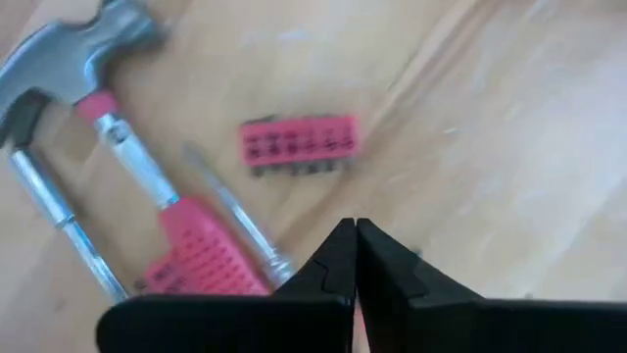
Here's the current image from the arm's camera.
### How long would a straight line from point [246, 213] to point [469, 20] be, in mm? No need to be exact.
Somewhere around 136 mm.

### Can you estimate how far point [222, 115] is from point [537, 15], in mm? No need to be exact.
Around 154 mm.

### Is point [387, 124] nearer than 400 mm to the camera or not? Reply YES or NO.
YES.

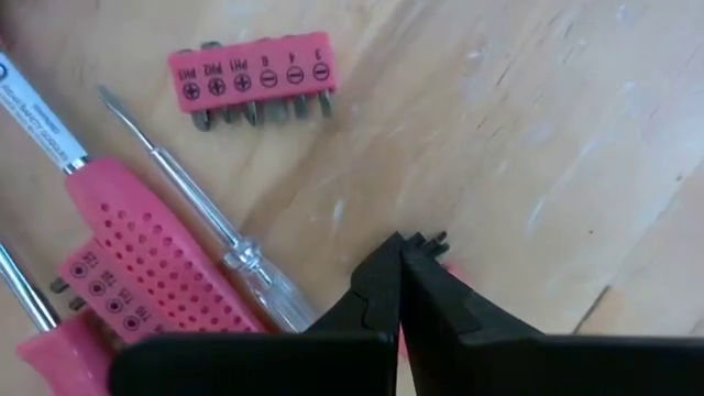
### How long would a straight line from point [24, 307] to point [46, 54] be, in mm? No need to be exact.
Somewhere around 82 mm.

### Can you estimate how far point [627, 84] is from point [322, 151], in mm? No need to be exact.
Around 113 mm.

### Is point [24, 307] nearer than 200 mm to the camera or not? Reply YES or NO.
YES.

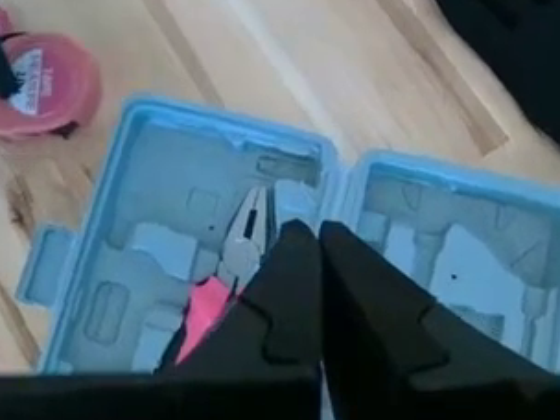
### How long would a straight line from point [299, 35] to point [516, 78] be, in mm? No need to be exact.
Somewhere around 125 mm.

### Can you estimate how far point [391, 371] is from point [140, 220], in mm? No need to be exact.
Around 278 mm.

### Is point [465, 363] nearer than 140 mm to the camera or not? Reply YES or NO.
YES.

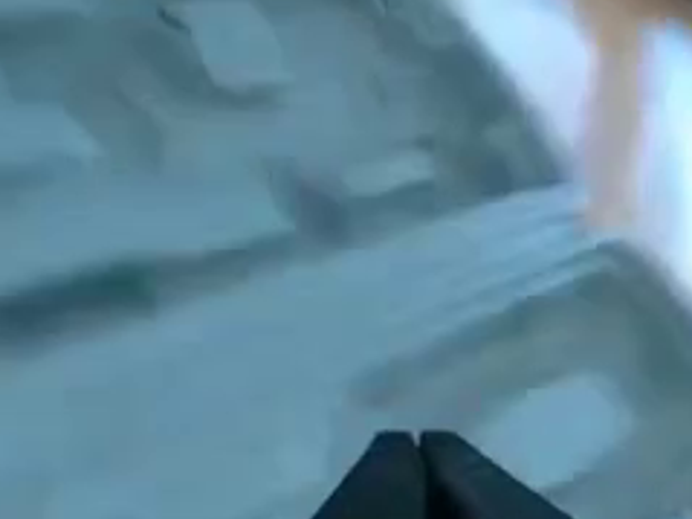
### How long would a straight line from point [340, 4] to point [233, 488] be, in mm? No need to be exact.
Somewhere around 164 mm.

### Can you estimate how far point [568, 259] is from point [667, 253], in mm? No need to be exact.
Around 61 mm.

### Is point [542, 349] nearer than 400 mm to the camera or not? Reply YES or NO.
YES.

